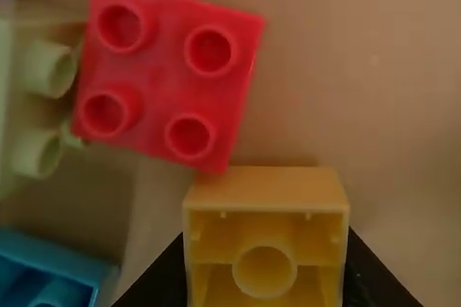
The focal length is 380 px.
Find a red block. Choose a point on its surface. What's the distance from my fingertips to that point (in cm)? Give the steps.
Where the fingertips would meet: at (264, 248), depth: about 9.5 cm
Red block: at (169, 58), depth: about 6.9 cm
Forward = object depth - fingertip depth = 6.9 - 9.5 = -2.6 cm
Right of the fingertips: about -1.8 cm
Down from the fingertips: about -4.4 cm
Straight-line distance = sqrt(forward^2 + right^2 + down^2) = sqrt((-2.6)^2 + (-1.8)^2 + (-4.4)^2) = 5.4 cm
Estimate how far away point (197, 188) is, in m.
0.079
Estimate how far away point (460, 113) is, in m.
0.092
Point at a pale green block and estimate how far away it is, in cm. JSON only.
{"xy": [4, 117], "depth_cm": 6.2}
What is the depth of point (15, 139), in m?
0.066
